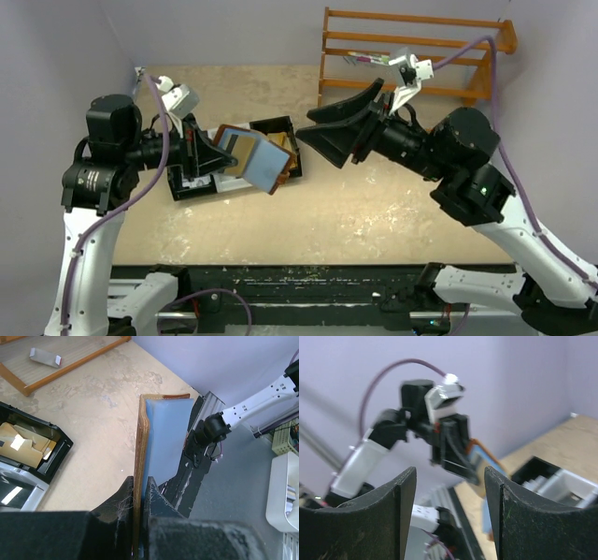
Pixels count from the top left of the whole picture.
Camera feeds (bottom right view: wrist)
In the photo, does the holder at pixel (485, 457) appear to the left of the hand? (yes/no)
no
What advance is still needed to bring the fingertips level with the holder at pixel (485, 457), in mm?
approximately 89 mm
